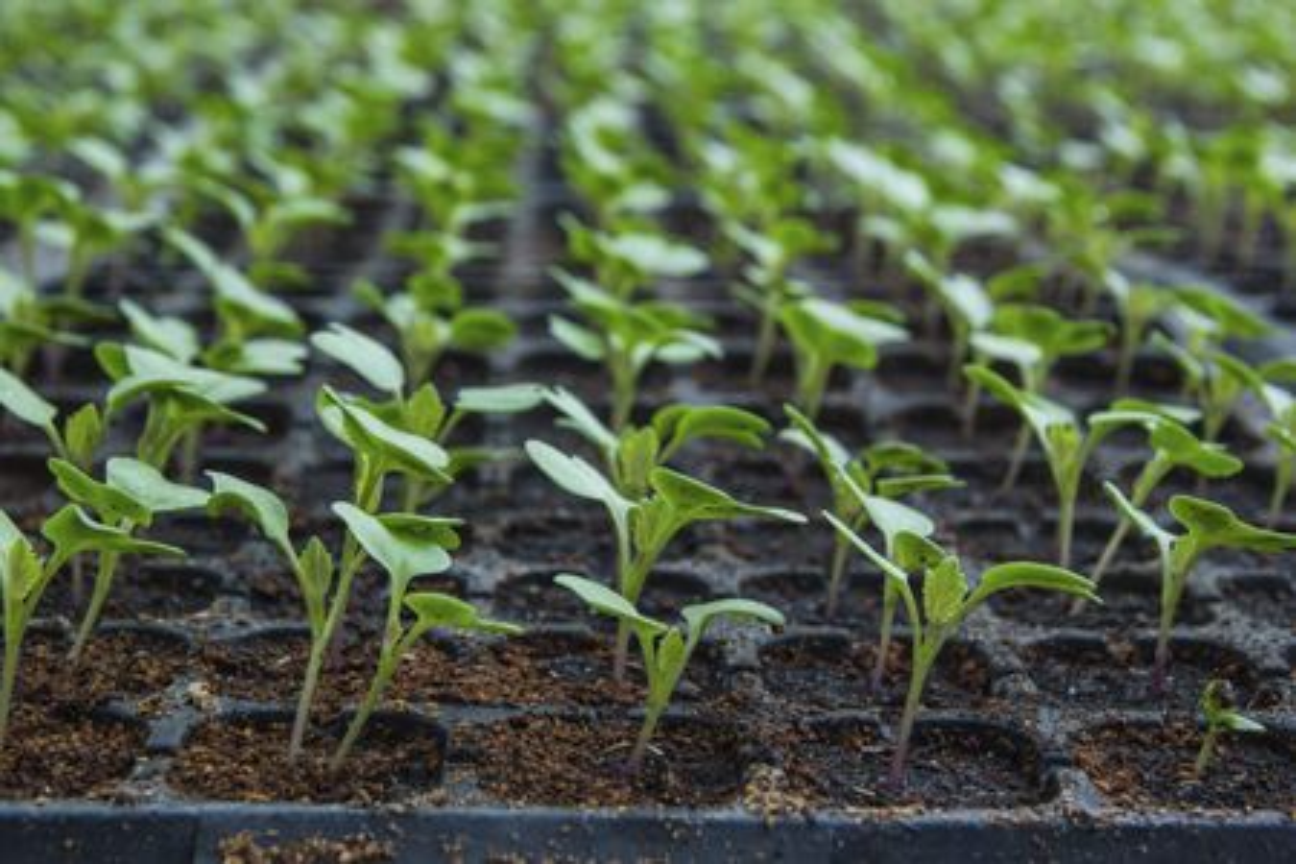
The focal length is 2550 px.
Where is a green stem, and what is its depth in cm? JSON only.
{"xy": [911, 712], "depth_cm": 35.6}
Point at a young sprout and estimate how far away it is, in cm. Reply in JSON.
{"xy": [315, 554], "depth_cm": 35.0}
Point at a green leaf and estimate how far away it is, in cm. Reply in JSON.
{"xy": [709, 499], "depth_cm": 35.2}
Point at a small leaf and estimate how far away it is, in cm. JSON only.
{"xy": [609, 603], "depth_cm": 33.7}
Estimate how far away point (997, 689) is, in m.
0.379
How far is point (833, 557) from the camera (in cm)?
43.5
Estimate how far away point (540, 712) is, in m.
0.366
